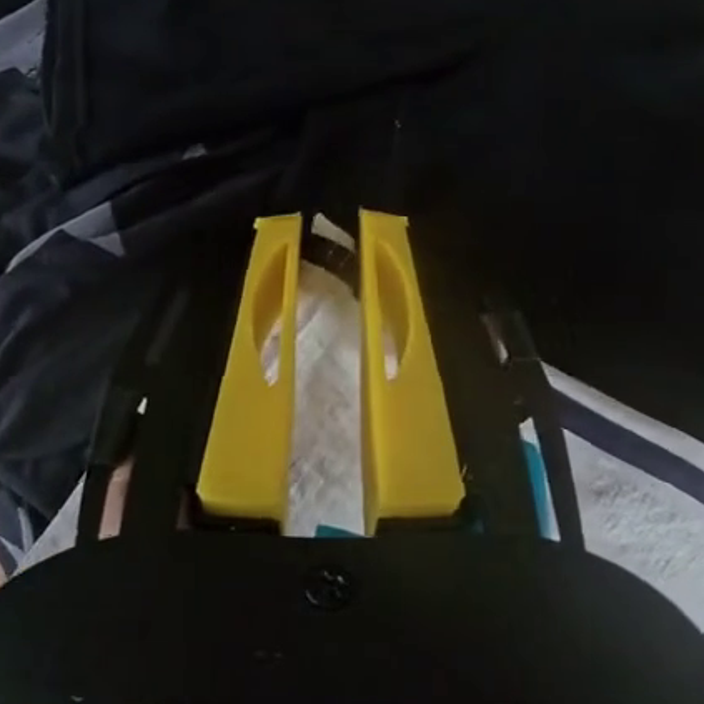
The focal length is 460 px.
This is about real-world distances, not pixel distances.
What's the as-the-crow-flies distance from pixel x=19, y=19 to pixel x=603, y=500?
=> In the real scene, pixel x=19, y=19 and pixel x=603, y=500 are separated by 38.4 centimeters, point to point.
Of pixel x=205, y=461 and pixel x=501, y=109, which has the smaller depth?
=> Of pixel x=205, y=461 and pixel x=501, y=109, nearest the camera position is pixel x=205, y=461.
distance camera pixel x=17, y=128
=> Pixel x=17, y=128 has a depth from the camera of 17.7 centimeters.
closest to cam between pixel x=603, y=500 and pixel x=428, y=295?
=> In this photo, of pixel x=603, y=500 and pixel x=428, y=295, the one closer to the camera is pixel x=428, y=295.
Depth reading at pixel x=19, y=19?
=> The camera is separated from pixel x=19, y=19 by 17.8 centimeters.
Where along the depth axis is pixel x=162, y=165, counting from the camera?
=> Pixel x=162, y=165 appears at a camera distance of 17.3 centimeters.
